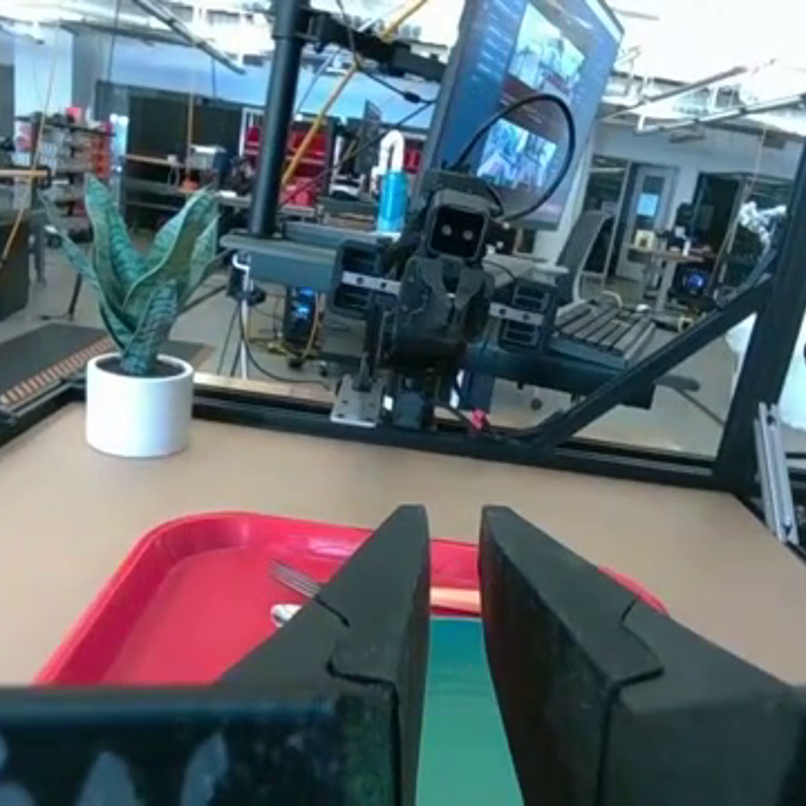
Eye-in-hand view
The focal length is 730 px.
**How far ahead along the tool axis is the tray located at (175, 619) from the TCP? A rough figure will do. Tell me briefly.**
12in in the pointing direction.

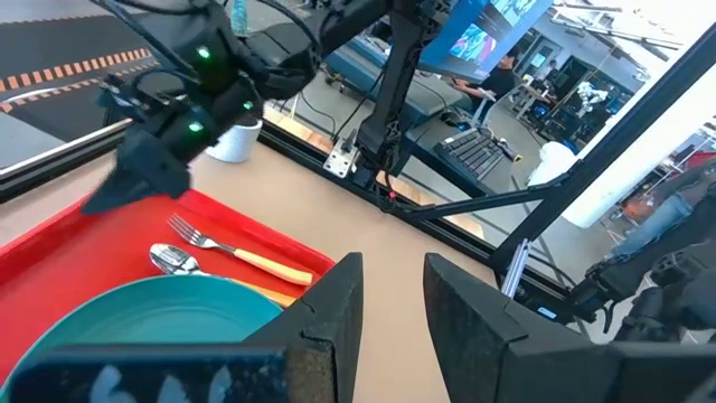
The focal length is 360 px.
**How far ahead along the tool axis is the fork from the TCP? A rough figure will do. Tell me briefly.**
15in in the pointing direction.

